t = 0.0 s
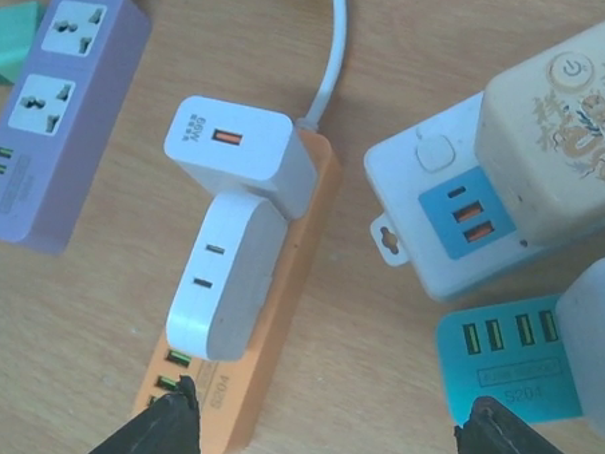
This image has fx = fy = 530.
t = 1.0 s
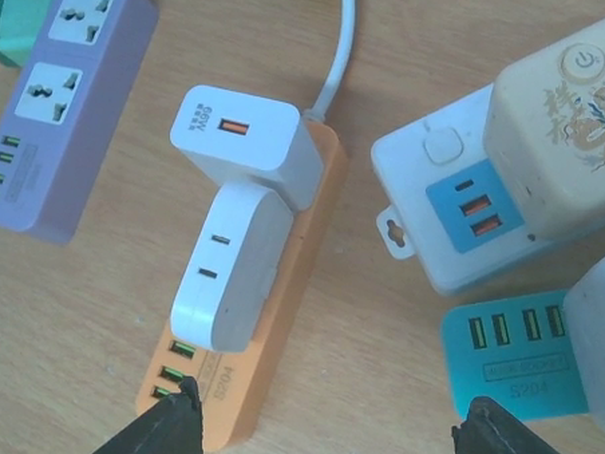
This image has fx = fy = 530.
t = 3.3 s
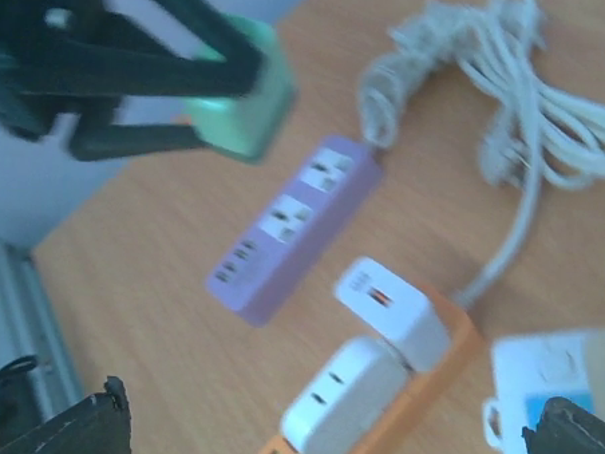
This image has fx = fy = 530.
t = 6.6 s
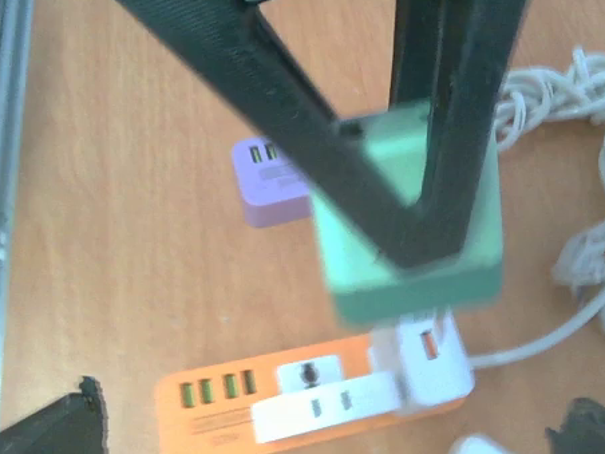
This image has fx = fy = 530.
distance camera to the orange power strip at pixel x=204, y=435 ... 0.26 m
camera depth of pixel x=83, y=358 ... 0.30 m
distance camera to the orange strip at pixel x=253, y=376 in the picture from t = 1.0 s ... 0.23 m
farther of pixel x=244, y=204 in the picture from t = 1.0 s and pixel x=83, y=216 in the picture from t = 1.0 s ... Pixel x=83, y=216 in the picture from t = 1.0 s
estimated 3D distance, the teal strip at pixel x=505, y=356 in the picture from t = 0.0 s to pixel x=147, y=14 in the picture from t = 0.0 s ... 0.29 m
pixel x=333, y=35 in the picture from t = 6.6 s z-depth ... 0.42 m
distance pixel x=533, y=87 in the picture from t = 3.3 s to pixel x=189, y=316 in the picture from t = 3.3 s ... 0.31 m
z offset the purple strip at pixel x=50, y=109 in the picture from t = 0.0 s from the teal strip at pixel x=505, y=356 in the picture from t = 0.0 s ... 0.09 m
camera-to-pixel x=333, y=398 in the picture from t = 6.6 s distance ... 0.21 m
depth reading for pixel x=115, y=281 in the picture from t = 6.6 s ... 0.32 m
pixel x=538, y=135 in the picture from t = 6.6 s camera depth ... 0.39 m
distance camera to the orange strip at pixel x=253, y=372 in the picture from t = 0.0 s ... 0.23 m
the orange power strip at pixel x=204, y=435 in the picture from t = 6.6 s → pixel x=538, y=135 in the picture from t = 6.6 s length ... 0.31 m
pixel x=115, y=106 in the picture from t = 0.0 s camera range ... 0.32 m
